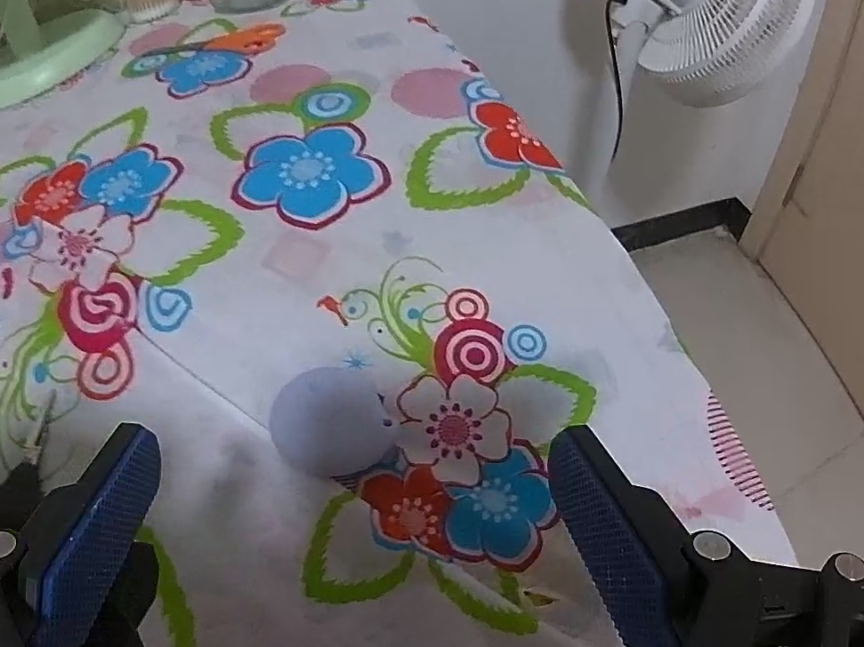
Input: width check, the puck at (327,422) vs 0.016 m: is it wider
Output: yes
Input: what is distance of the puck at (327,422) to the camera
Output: Around 181 mm.
